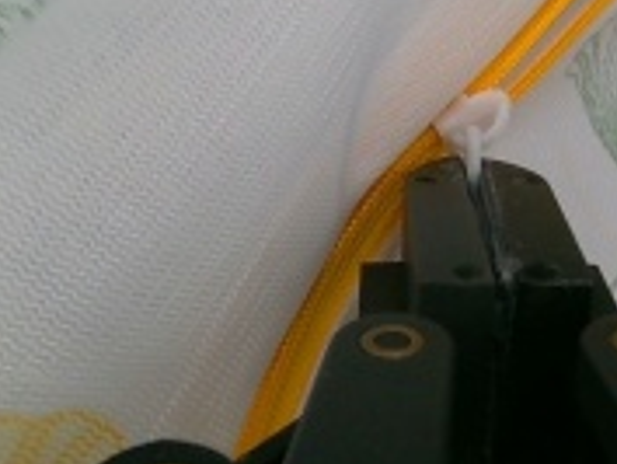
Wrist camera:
Of point (517, 368) and point (367, 193), the one nearer the lens is point (517, 368).
The z-distance from the camera to point (427, 382) is 2.7 inches.
Going straight from point (517, 368) to point (280, 249) covers 1.7 inches.
The camera's distance to point (280, 249) comes out to 4.4 inches.
Point (189, 141) lies at roughly 4.8 inches from the camera.
The distance from the camera to point (109, 326) is 4.6 inches.
Point (85, 361) lies at roughly 4.5 inches from the camera.
